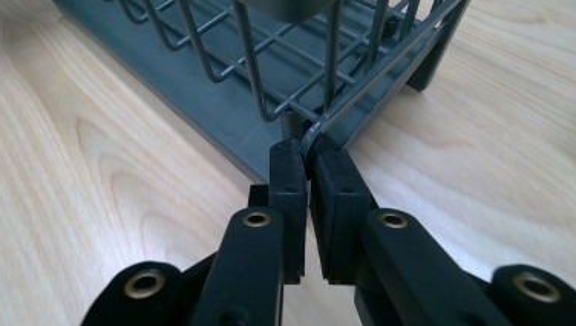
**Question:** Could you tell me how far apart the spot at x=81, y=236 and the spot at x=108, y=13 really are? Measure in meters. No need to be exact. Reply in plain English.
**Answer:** Roughly 0.13 m.

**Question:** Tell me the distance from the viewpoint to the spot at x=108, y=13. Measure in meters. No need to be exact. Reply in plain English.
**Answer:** The depth is 0.19 m.

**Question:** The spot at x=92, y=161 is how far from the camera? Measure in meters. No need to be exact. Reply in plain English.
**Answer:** Depth: 0.17 m.

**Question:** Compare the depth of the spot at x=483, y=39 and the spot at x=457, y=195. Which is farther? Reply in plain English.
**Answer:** That would be the spot at x=483, y=39.

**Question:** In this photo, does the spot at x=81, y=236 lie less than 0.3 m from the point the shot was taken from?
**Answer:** yep

